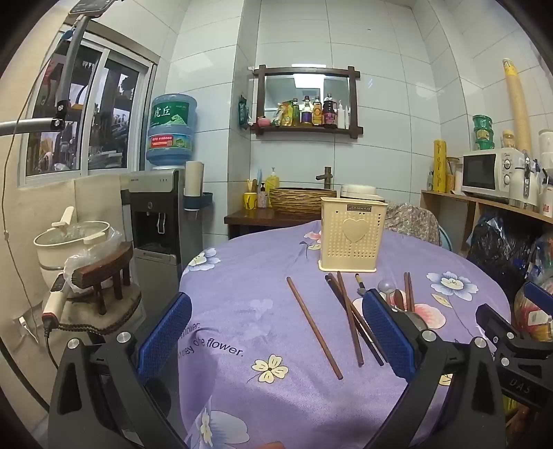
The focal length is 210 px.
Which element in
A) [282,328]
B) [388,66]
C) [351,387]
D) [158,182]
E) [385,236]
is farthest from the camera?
[388,66]

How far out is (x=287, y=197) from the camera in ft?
3.462

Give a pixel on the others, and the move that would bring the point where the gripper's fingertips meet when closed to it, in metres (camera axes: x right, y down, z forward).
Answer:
[349, 318], offset (0.106, 0.092, 0.150)

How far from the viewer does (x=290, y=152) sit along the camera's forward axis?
1398mm

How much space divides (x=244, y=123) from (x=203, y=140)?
261mm

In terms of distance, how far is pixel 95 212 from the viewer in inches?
27.90

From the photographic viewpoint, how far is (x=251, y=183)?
142.7 centimetres

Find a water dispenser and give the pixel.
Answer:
[155, 214]

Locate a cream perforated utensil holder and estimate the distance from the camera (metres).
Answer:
(352, 240), 0.425 metres

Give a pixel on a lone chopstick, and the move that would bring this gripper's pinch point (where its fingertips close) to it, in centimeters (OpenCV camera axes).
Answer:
(312, 326), offset (4.9, 9.5, 13.6)

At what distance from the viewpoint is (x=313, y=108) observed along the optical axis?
1226 millimetres

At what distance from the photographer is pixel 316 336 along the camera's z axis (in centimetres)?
24.8

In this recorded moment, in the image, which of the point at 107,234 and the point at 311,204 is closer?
the point at 107,234

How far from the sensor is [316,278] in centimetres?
41.4

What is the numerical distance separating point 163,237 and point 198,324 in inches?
32.92

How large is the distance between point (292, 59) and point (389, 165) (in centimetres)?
107.4

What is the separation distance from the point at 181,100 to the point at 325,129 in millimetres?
892

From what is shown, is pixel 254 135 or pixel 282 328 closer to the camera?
pixel 282 328

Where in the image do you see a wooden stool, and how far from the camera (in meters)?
[105,269], 0.363 meters

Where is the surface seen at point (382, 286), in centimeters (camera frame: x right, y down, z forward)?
(19.7, 10.2, 35.3)

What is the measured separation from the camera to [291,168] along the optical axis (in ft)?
4.671

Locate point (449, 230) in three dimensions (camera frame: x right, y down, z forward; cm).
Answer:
(121.6, -0.6, 113.1)
